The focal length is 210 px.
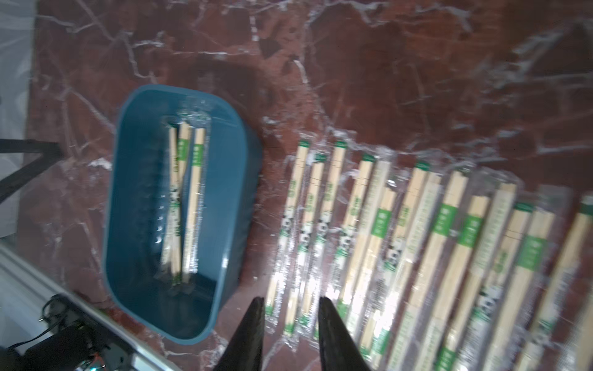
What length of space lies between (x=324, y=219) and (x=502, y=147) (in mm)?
172

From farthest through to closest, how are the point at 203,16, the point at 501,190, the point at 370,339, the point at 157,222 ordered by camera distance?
the point at 157,222 > the point at 203,16 > the point at 370,339 > the point at 501,190

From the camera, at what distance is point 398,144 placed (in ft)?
0.687

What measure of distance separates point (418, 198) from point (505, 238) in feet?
0.249

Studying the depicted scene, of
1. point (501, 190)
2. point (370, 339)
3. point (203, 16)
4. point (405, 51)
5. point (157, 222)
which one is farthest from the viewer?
point (157, 222)

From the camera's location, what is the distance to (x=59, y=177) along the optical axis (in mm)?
374

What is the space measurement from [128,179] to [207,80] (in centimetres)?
15.5

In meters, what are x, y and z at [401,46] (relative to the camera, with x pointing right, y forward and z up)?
(0.110, 0.205, 0.129)

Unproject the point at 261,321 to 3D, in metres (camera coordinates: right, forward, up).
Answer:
(-0.012, 0.084, -0.051)

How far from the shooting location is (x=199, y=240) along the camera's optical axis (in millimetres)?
286

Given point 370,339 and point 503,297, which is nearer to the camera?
point 503,297

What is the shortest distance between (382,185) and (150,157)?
29.5 cm

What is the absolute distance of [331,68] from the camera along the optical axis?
0.739 feet

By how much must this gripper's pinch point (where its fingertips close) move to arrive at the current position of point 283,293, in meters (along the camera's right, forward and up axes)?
(-0.010, 0.158, -0.071)

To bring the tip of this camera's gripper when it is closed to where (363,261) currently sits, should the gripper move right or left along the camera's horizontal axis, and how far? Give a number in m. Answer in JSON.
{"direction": "right", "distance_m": 0.077}

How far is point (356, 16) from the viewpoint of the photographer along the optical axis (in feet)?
0.707

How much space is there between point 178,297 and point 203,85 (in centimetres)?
26.1

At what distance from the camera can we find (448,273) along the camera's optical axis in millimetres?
198

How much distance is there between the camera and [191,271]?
288mm

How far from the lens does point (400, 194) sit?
0.691 feet

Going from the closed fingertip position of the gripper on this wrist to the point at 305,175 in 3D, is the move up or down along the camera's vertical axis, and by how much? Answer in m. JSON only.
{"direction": "up", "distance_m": 0.062}

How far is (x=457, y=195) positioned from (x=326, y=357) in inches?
7.57

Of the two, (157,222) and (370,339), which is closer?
(370,339)

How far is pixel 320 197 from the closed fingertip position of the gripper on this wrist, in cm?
14.9

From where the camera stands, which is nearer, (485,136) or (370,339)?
(485,136)

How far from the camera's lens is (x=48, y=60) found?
365 mm

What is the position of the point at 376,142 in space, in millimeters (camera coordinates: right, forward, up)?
(89, 215, 43)
